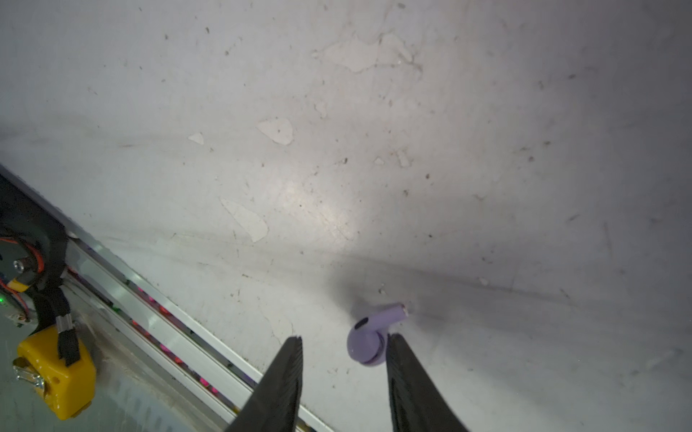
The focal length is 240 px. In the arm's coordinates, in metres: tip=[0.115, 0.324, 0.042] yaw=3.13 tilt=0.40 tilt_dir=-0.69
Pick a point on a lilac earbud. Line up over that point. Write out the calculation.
Lilac earbud: pixel (368, 342)
Where the gripper would land: (355, 307)
Error right in the picture ≈ 0.009 m
Error up in the picture ≈ -0.008 m
Picture right, in the arm's axes = (cos(yaw), sin(yaw)) = (cos(3.13), sin(3.13)) = (-1.000, 0.012)
Picture up, in the arm's axes = (-sin(yaw), cos(yaw)) = (-0.012, -1.000)
Move = error right × picture right + error up × picture up = 0.009 × (-1.000, 0.012) + (-0.008) × (-0.012, -1.000) = (-0.009, 0.008) m
Goal = tip + move = (0.115, 0.324) + (-0.009, 0.008) = (0.106, 0.332) m
Distance to move = √((-0.009)² + 0.008²) = 0.012 m
Lined up to begin with (within 0.02 m)? 0.012 < 0.02, so yes
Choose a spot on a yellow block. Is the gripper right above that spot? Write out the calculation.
Yellow block: pixel (56, 377)
Where the gripper would land: (355, 307)
Error right in the picture ≈ -0.202 m
Error up in the picture ≈ -0.071 m
Picture right, in the arm's axes = (cos(yaw), sin(yaw)) = (cos(3.13), sin(3.13)) = (-1.000, 0.012)
Picture up, in the arm's axes = (-sin(yaw), cos(yaw)) = (-0.012, -1.000)
Move = error right × picture right + error up × picture up = -0.202 × (-1.000, 0.012) + (-0.071) × (-0.012, -1.000) = (0.203, 0.069) m
Goal = tip + move = (0.115, 0.324) + (0.203, 0.069) = (0.318, 0.393) m
Distance to move = √(0.203² + 0.069²) = 0.214 m
Lined up (within 0.02 m)? 0.214 ≥ 0.02, so no
